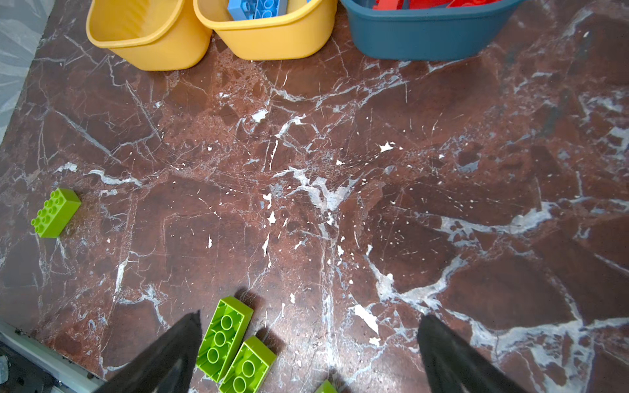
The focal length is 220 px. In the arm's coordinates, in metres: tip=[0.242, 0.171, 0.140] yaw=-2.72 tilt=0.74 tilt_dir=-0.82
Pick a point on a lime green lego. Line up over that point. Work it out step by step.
Lime green lego: at (232, 314)
Going straight down, the gripper lands at: (341, 283)
Offset right in the image ≈ -0.108 m
Offset up in the image ≈ -0.029 m
Image right, in the arm's axes = (cos(yaw), sin(yaw)) = (cos(-2.72), sin(-2.72)) = (-0.912, -0.409)
Image up, in the arm's axes = (-sin(yaw), cos(yaw)) = (0.409, -0.912)
Move = offset right × image right + offset up × image up = -0.108 × (-0.912, -0.409) + (-0.029) × (0.409, -0.912) = (0.087, 0.071) m
Target = tip + move = (0.242, 0.171) + (0.087, 0.071) = (0.329, 0.242) m
Distance to move = √(0.087² + 0.071²) = 0.112 m
Lined up to begin with (within 0.02 m)? 0.112 ≥ 0.02, so no
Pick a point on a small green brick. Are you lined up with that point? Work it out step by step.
Small green brick: at (254, 359)
Going straight down, the gripper lands at: (341, 283)
Offset right in the image ≈ -0.082 m
Offset up in the image ≈ -0.064 m
Image right, in the arm's axes = (cos(yaw), sin(yaw)) = (cos(-2.72), sin(-2.72)) = (-0.912, -0.409)
Image up, in the arm's axes = (-sin(yaw), cos(yaw)) = (0.409, -0.912)
Move = offset right × image right + offset up × image up = -0.082 × (-0.912, -0.409) + (-0.064) × (0.409, -0.912) = (0.049, 0.092) m
Target = tip + move = (0.242, 0.171) + (0.049, 0.092) = (0.291, 0.263) m
Distance to move = √(0.049² + 0.092²) = 0.104 m
Lined up (within 0.02 m)? 0.104 ≥ 0.02, so no
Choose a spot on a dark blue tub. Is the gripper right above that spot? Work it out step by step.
Dark blue tub: at (435, 33)
Going straight down, the gripper lands at: (341, 283)
Offset right in the image ≈ 0.096 m
Offset up in the image ≈ 0.199 m
Image right, in the arm's axes = (cos(yaw), sin(yaw)) = (cos(-2.72), sin(-2.72)) = (-0.912, -0.409)
Image up, in the arm's axes = (-sin(yaw), cos(yaw)) = (0.409, -0.912)
Move = offset right × image right + offset up × image up = 0.096 × (-0.912, -0.409) + 0.199 × (0.409, -0.912) = (-0.006, -0.221) m
Target = tip + move = (0.242, 0.171) + (-0.006, -0.221) = (0.236, -0.050) m
Distance to move = √((-0.006)² + (-0.221)²) = 0.221 m
Lined up (within 0.02 m)? 0.221 ≥ 0.02, so no
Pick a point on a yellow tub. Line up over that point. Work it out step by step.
Yellow tub: at (167, 48)
Going straight down, the gripper lands at: (341, 283)
Offset right in the image ≈ -0.202 m
Offset up in the image ≈ 0.265 m
Image right, in the arm's axes = (cos(yaw), sin(yaw)) = (cos(-2.72), sin(-2.72)) = (-0.912, -0.409)
Image up, in the arm's axes = (-sin(yaw), cos(yaw)) = (0.409, -0.912)
Move = offset right × image right + offset up × image up = -0.202 × (-0.912, -0.409) + 0.265 × (0.409, -0.912) = (0.293, -0.159) m
Target = tip + move = (0.242, 0.171) + (0.293, -0.159) = (0.535, 0.012) m
Distance to move = √(0.293² + (-0.159)²) = 0.333 m
Lined up to begin with (within 0.02 m)? 0.333 ≥ 0.02, so no
